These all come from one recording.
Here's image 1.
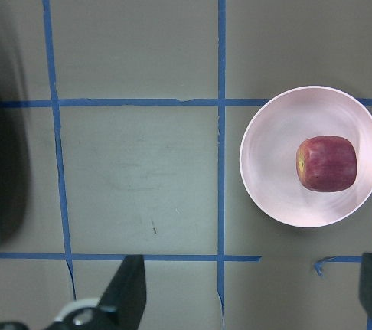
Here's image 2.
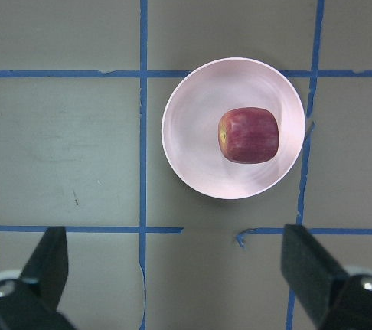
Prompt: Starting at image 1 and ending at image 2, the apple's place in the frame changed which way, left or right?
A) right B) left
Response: B

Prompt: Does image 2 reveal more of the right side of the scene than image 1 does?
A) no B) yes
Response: B

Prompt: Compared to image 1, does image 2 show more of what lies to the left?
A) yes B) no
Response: B

